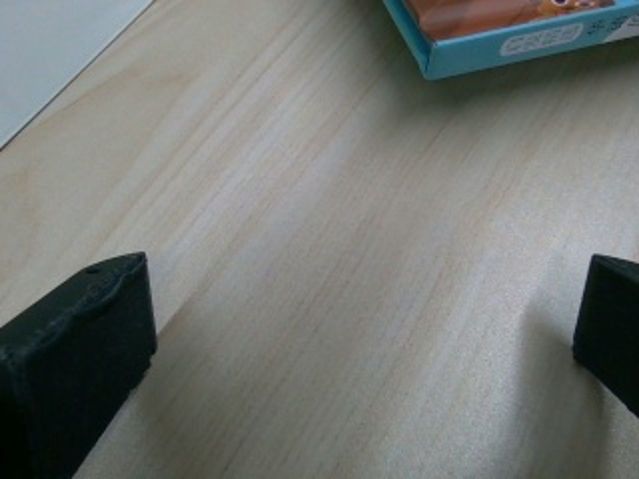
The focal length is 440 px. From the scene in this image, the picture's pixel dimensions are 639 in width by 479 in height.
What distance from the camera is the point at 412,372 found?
94 mm

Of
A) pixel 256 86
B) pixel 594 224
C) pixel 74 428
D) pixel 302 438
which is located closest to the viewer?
pixel 74 428

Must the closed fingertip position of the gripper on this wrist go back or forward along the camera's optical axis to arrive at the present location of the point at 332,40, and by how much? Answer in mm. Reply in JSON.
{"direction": "forward", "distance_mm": 28}

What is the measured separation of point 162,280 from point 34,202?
43 mm

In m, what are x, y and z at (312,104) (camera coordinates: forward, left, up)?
(0.129, 0.002, 0.040)

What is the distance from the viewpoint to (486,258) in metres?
0.106

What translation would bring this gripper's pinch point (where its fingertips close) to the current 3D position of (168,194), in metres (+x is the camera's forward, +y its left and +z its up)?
(0.002, 0.051, 0.019)

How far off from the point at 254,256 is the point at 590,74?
0.388 feet

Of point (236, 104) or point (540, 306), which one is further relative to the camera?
point (236, 104)

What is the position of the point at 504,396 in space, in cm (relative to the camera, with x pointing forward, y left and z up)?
(9.2, -4.0, -3.4)

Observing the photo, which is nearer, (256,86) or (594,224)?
(594,224)

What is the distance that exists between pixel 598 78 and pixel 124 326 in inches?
5.86

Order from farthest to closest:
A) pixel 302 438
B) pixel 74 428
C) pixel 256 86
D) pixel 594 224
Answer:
pixel 256 86 > pixel 594 224 > pixel 302 438 > pixel 74 428

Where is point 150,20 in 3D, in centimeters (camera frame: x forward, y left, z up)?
(14.6, 5.7, 7.4)

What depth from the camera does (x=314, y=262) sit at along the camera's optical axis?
0.106m

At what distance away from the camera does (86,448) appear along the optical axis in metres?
0.066

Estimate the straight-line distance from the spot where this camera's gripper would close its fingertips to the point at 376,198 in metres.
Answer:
0.019

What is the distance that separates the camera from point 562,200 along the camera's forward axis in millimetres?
113

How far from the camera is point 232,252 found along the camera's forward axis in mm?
107

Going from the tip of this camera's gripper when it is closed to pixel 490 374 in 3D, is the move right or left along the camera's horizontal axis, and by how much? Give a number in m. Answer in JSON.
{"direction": "right", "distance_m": 0.026}

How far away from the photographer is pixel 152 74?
5.31 inches

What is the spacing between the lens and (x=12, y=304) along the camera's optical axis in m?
0.102

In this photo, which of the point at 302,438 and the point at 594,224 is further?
the point at 594,224

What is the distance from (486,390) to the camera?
3.63 inches

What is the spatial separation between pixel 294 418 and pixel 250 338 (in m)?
0.020

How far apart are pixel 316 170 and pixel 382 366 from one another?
5.4 centimetres

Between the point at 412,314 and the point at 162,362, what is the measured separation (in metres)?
0.057
